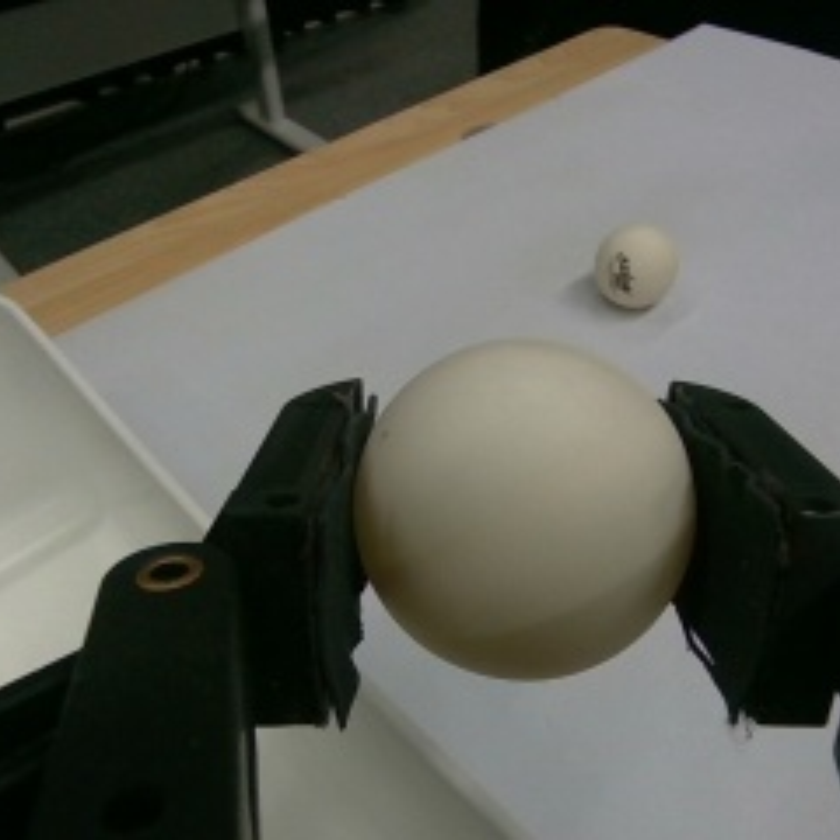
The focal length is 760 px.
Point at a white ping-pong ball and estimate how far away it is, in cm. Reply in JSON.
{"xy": [523, 505], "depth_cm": 7.9}
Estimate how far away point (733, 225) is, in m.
0.433
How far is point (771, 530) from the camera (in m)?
0.073
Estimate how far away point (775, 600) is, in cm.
7.2
